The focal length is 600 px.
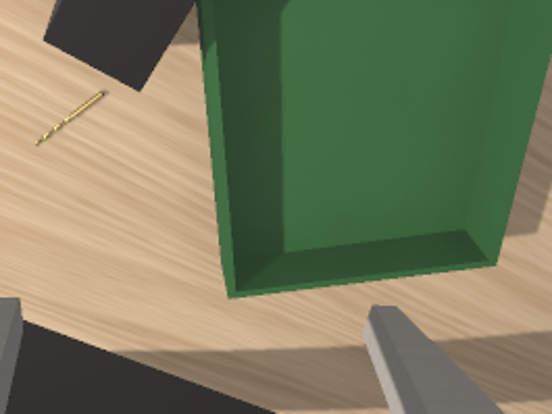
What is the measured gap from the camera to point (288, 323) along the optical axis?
0.503 m

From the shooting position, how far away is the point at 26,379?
5.642 ft

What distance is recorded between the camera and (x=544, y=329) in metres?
0.562

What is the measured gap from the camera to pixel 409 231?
1.531 feet

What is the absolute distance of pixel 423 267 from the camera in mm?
441

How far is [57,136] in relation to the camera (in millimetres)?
365

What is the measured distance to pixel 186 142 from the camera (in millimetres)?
389

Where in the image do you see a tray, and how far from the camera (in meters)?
[378, 96], 0.397 meters

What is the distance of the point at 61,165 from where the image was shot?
378 mm

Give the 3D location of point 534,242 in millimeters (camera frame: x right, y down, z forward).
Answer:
(184, 27, 500)
